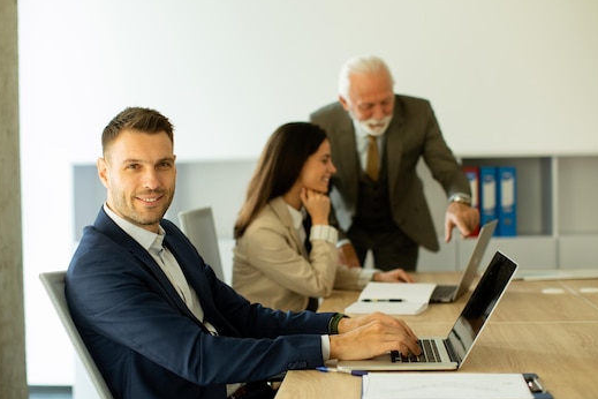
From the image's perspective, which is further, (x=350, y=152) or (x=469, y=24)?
(x=469, y=24)

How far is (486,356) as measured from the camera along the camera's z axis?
204cm

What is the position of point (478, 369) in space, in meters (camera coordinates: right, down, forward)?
(0.37, 0.35, 1.90)

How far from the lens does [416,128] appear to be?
163 inches

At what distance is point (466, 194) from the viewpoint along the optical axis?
3826 mm

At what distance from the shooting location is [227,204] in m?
5.13

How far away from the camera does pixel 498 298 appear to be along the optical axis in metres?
1.92

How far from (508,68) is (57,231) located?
269 cm

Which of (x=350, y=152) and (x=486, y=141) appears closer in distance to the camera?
(x=350, y=152)

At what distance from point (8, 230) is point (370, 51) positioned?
9.07 feet

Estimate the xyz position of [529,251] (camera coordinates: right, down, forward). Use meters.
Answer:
(1.20, 0.27, 4.78)

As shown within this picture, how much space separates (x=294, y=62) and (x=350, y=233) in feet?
4.44

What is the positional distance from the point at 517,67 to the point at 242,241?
245 cm

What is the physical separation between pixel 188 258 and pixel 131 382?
529 millimetres

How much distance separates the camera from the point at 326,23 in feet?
16.6

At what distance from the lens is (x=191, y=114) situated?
509 centimetres

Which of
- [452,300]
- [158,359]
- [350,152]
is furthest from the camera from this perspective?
[350,152]

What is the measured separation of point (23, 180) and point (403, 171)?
2.31 meters

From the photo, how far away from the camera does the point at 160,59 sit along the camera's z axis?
5.08 m

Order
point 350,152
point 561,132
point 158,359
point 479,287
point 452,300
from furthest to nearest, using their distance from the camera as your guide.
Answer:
point 561,132, point 350,152, point 452,300, point 479,287, point 158,359

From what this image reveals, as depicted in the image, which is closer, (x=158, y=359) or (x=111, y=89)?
(x=158, y=359)

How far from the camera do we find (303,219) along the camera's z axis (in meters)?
3.41

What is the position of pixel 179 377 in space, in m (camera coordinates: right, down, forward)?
(-0.26, 0.39, 1.97)
